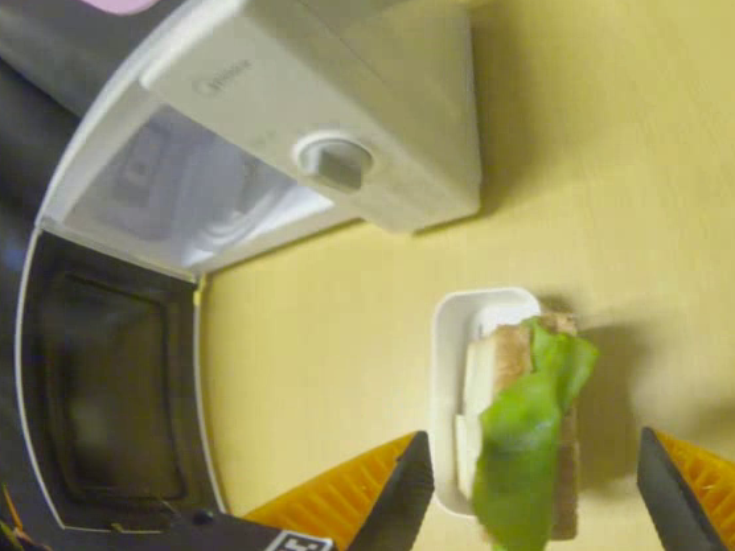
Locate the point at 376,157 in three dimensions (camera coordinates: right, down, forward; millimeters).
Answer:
(2, -75, 238)

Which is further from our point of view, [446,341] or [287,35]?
[446,341]

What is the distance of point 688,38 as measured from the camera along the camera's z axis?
23.7 centimetres

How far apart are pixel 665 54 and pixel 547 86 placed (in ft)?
0.369

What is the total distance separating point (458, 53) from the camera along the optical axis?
12.86 inches

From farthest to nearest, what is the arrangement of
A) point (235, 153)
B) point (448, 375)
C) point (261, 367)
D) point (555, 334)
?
point (235, 153) → point (261, 367) → point (448, 375) → point (555, 334)

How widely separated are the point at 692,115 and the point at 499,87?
7.08 inches

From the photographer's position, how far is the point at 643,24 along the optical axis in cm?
26.9

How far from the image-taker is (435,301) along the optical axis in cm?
32.2

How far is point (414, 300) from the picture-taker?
13.16 inches

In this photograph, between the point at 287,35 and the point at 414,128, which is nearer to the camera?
the point at 287,35

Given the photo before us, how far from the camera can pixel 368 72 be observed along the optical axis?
196 millimetres

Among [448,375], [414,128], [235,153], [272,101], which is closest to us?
[272,101]

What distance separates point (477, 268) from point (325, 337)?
0.529 feet

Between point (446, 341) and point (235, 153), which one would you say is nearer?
point (446, 341)

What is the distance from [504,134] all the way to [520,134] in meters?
0.015

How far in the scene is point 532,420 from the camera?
135 millimetres

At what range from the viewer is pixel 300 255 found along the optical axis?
0.443 metres

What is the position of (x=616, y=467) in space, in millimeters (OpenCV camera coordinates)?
(141, 138, 204)

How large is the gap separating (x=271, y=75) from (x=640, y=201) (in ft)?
0.801

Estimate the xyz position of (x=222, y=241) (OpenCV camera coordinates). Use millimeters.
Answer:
(-169, -41, 464)

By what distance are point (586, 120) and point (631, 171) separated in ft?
0.220

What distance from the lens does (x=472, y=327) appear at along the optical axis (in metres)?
0.273
